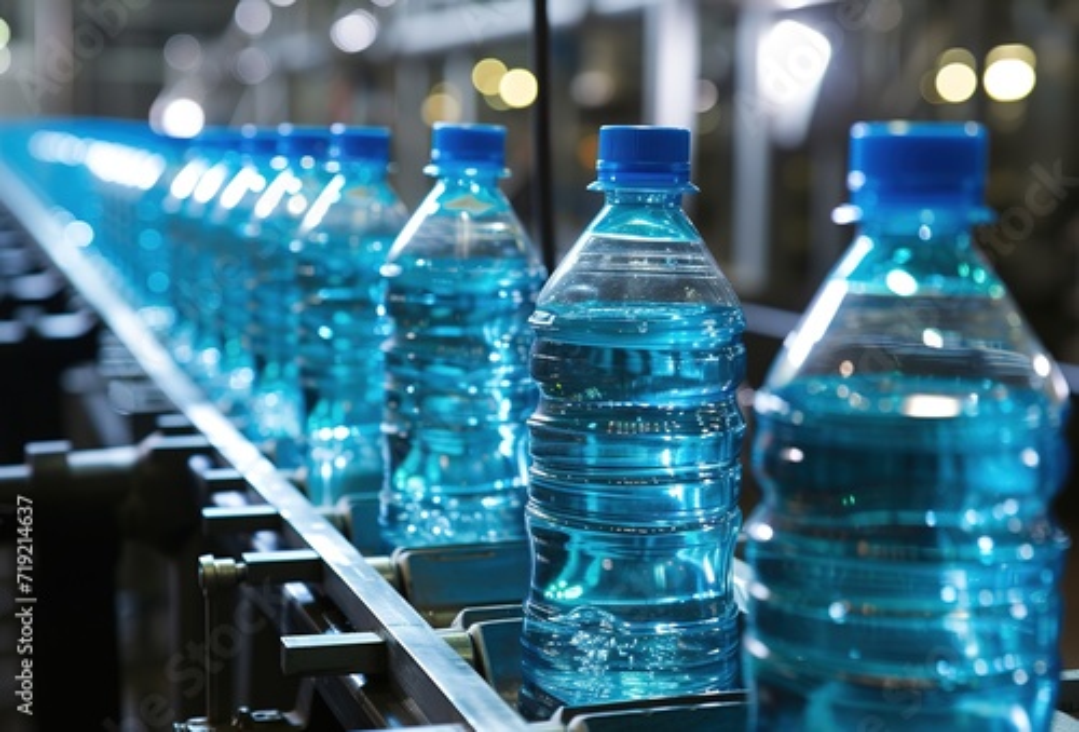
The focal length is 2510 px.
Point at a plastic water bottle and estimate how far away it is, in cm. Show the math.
Position in the image: (633, 450)
Opposite edges: (620, 700), (650, 130)
Apparent span = √((650 − 620)² + (700 − 130)²) = 571 px
Physical span ≈ 17.7 cm
Depth = focal length × physical span / apparent span = 2510 × 17.7 / 571 = 77.8 cm
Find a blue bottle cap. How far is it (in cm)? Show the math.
Position in the image: (916, 165)
Opposite edges: (849, 169), (985, 163)
Apparent span = √((985 − 849)² + (169 − 163)²) = 136 px
Physical span ≈ 3.2 cm
Depth = focal length × physical span / apparent span = 2510 × 3.2 / 136 = 59.1 cm
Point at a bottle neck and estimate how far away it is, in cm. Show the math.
Position in the image: (920, 221)
Opposite edges: (840, 221), (991, 219)
Apparent span = √((991 − 840)² + (221 − 219)²) = 151 px
Physical span ≈ 3.6 cm
Depth = focal length × physical span / apparent span = 2510 × 3.6 / 151 = 59.8 cm
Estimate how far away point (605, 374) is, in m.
0.783
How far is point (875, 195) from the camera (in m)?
0.588
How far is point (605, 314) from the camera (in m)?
0.782
